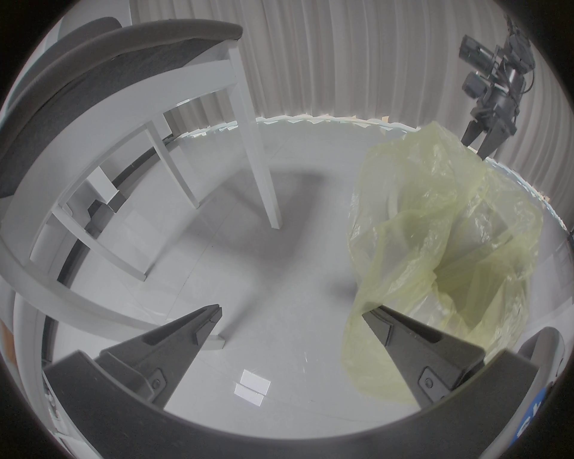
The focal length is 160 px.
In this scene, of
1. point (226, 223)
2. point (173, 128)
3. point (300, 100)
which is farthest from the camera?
point (173, 128)

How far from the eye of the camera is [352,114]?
938 mm

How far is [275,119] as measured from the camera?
1179mm

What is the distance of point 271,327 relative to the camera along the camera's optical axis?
29.2 cm

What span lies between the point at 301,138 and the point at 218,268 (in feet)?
2.71

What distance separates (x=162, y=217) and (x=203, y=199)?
0.22 meters

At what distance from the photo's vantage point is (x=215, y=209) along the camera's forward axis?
1.780 feet

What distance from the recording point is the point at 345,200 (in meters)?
0.48

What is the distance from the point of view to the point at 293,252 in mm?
396

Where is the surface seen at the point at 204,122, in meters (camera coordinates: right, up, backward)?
(-0.912, 1.171, -1.347)

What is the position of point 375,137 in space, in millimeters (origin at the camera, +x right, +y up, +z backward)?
(530, 559, -777)

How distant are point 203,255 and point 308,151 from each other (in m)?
0.66

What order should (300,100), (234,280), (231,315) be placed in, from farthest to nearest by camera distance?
1. (300,100)
2. (234,280)
3. (231,315)

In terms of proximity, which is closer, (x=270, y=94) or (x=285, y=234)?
(x=285, y=234)

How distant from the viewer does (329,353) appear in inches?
9.68

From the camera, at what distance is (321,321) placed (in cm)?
28.7

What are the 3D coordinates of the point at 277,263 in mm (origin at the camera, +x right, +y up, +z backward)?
(-26, -84, -383)

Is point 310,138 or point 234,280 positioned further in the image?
point 310,138

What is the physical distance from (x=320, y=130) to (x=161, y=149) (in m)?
0.90

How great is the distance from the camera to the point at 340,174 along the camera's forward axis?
22.51 inches

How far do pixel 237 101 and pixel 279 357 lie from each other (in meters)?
0.46

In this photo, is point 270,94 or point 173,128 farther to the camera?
point 173,128

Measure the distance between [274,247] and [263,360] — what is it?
269 mm
